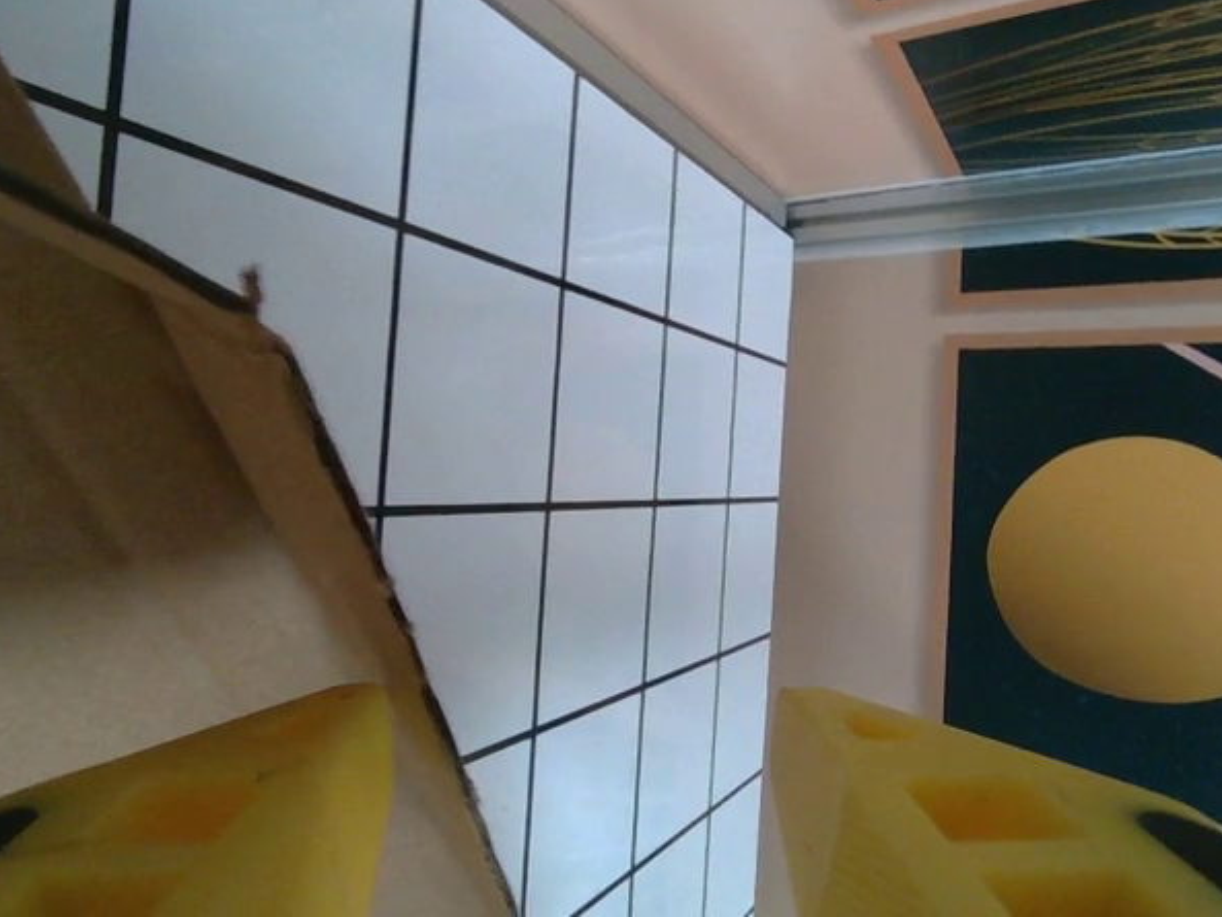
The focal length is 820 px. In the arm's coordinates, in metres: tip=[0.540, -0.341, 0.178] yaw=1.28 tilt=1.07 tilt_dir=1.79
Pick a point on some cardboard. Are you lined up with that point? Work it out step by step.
Cardboard: pixel (149, 565)
Going straight down, the gripper lands at: (47, 594)
Error right in the picture ≈ 0.019 m
Error up in the picture ≈ 0.003 m
Picture right, in the arm's axes = (cos(yaw), sin(yaw)) = (cos(1.28), sin(1.28)) = (0.287, 0.958)
Picture up, in the arm's axes = (-sin(yaw), cos(yaw)) = (-0.958, 0.287)
Move = error right · picture right + error up · picture up = 0.019 · (0.287, 0.958) + 0.003 · (-0.958, 0.287) = (0.003, 0.019) m
New position = tip + move = (0.540, -0.341) + (0.003, 0.019) = (0.543, -0.322) m
Distance to move = √(0.003² + 0.019²) = 0.019 m
Lined up (within 0.02 m)? 0.019 < 0.02, so yes
